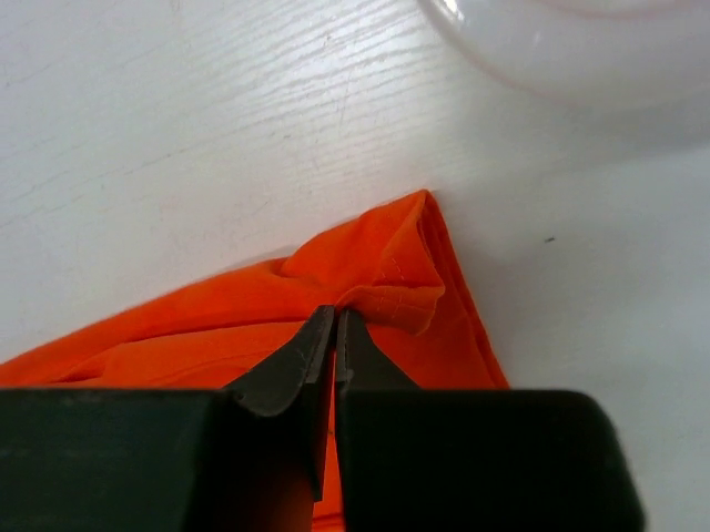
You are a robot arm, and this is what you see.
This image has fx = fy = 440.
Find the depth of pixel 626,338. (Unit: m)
0.184 m.
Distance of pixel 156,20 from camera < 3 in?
No.
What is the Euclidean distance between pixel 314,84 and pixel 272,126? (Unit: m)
0.026 m.
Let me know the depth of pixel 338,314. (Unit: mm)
144 mm.
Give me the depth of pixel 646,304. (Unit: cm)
17.8 cm.
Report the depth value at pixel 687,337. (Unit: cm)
17.8 cm.
